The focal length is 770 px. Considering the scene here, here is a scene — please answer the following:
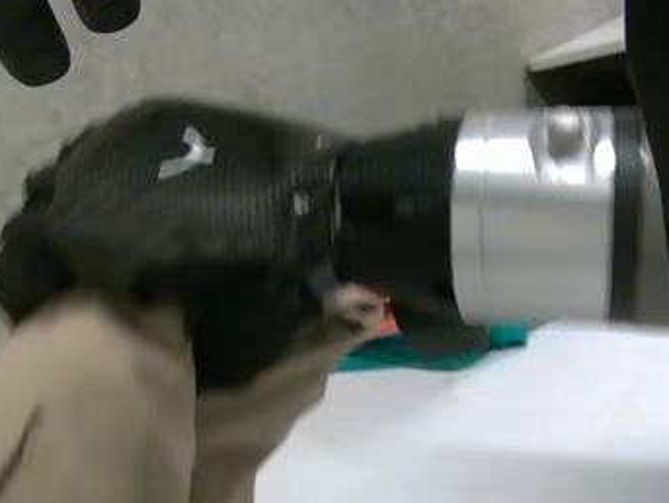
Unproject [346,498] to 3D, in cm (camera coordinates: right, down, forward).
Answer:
(0.8, 17.5, 54.2)

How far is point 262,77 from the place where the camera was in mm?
1071

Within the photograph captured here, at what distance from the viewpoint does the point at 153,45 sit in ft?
3.037

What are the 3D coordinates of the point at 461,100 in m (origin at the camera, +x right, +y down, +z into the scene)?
(0.251, -0.300, 1.518)

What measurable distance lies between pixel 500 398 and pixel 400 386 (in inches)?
4.01

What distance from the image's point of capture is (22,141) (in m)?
0.785

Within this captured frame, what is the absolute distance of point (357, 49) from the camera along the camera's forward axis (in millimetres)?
1254

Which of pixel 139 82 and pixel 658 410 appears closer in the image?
pixel 658 410

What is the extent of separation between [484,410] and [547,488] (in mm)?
118

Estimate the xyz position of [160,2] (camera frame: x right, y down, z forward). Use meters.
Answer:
(-0.212, -0.305, 0.935)

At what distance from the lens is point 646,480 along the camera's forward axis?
46.4cm

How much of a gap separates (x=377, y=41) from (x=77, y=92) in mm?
605

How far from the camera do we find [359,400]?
26.75 inches

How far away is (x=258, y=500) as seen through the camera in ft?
1.884

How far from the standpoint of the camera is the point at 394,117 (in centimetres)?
132.9

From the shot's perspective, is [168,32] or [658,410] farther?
[168,32]

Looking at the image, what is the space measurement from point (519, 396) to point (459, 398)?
51 millimetres

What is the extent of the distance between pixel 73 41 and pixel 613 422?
0.668 metres

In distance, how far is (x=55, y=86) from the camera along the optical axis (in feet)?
2.684

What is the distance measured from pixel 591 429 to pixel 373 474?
0.159 m
